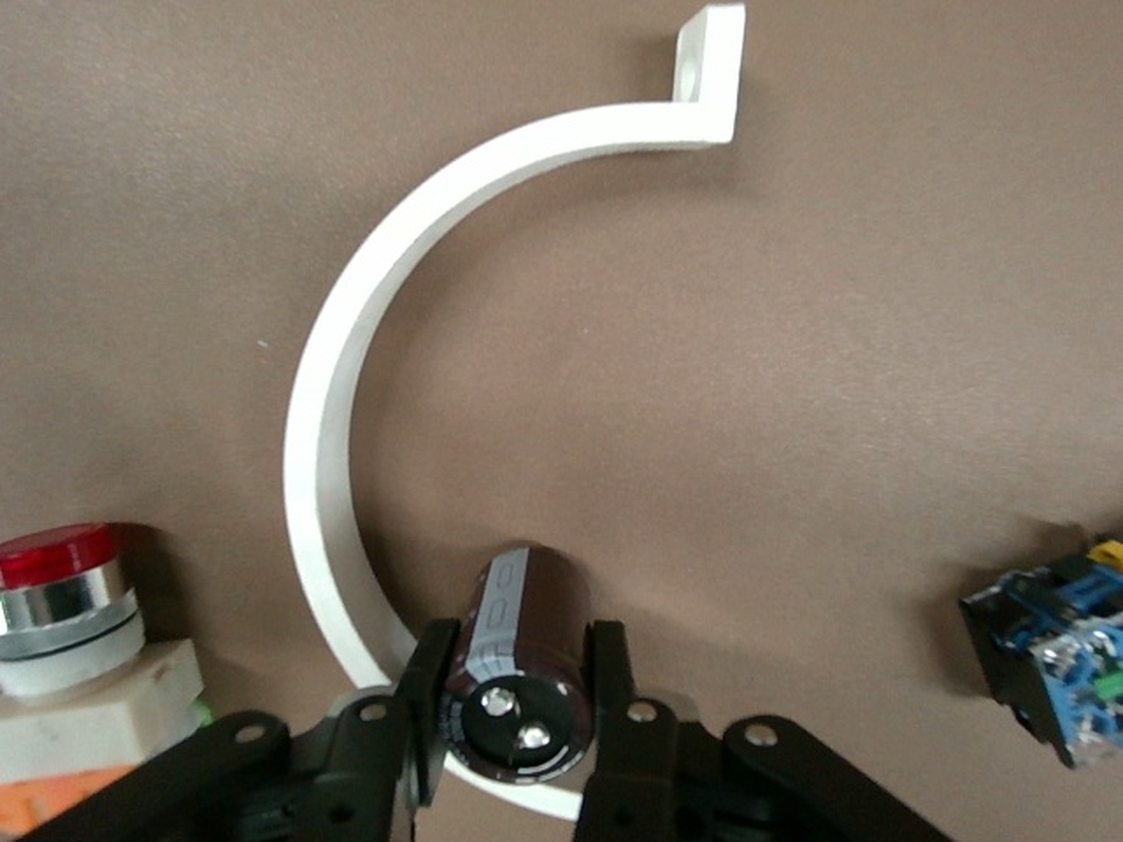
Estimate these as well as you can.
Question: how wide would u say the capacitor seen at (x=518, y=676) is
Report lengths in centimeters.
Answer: 2.5 cm, roughly.

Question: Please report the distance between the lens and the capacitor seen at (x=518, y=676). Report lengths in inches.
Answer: Depth: 4.7 in.

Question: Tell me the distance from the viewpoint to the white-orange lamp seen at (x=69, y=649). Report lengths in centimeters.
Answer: The camera is 14.2 cm from the white-orange lamp seen at (x=69, y=649).

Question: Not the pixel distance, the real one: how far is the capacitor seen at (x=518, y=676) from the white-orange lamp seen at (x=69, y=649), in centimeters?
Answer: Somewhere around 9.9 cm.

